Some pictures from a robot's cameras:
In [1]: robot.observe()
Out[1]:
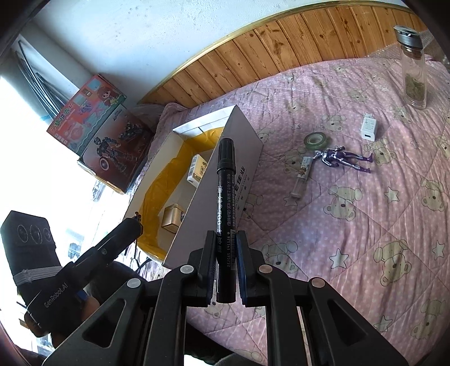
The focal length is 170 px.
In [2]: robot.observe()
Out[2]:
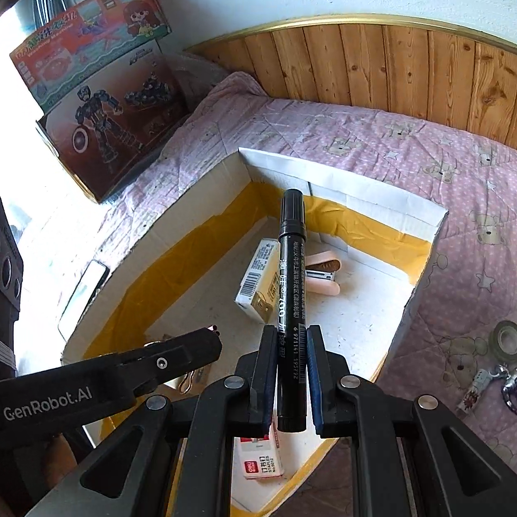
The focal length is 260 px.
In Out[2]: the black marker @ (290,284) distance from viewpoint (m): 0.126
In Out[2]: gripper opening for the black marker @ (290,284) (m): 0.013
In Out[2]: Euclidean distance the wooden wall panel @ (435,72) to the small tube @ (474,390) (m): 0.516
